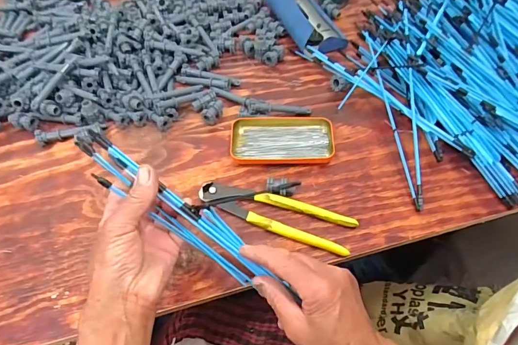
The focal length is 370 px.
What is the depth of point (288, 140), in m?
0.53
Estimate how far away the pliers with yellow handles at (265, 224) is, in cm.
47.9
